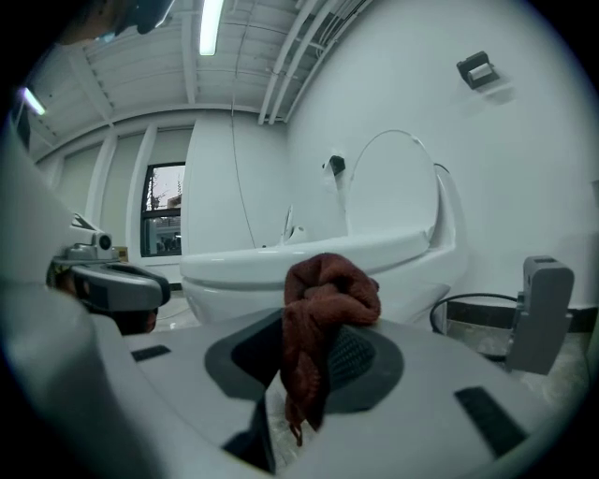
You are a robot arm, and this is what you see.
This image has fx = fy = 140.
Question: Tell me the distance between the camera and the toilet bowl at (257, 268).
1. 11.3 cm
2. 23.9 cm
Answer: 1

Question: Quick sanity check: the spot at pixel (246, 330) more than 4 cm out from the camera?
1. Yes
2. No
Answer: 1

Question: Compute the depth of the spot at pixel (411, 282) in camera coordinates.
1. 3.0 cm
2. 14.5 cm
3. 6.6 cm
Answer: 2

